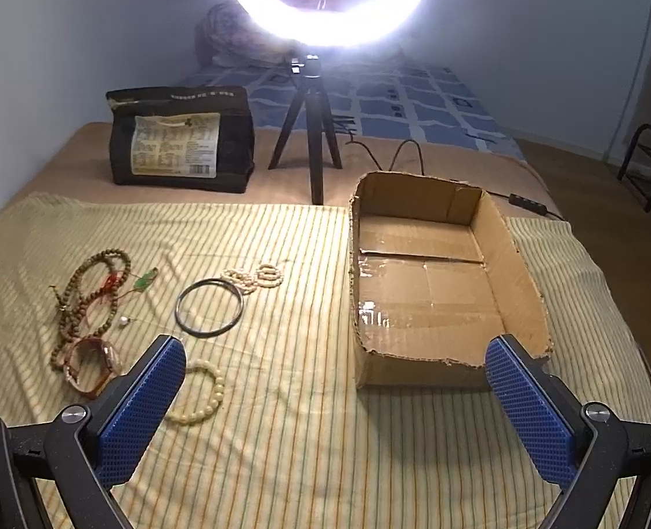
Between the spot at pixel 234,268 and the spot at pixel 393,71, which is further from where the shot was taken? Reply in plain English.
Farther: the spot at pixel 393,71
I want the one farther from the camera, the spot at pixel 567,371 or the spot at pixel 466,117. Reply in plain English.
Probably the spot at pixel 466,117.
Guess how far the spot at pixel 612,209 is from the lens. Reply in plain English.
That's 1.187 meters.
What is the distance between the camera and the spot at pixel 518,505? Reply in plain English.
Somewhere near 0.207 meters.
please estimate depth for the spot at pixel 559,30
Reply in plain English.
Maybe 1.196 meters.
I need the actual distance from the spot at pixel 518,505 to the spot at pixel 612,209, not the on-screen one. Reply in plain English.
Just about 1.537 meters.
